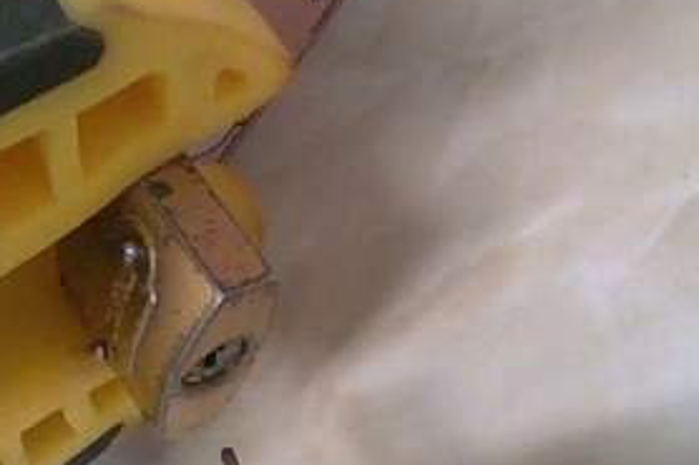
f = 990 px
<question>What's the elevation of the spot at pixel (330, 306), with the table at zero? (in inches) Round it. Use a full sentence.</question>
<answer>Relative to the table, the height of the spot at pixel (330, 306) is 0 in.</answer>
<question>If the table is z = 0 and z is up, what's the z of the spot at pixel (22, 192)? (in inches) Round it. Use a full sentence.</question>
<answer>The spot at pixel (22, 192) is 2 in above the table.</answer>
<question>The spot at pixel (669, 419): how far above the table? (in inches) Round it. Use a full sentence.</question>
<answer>Measured up from the table, the spot at pixel (669, 419) is at 0 in.</answer>
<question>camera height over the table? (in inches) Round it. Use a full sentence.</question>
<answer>The camera is 3 in above the table.</answer>
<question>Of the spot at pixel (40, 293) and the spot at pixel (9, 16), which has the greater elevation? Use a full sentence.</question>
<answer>The one that's higher is the spot at pixel (9, 16).</answer>
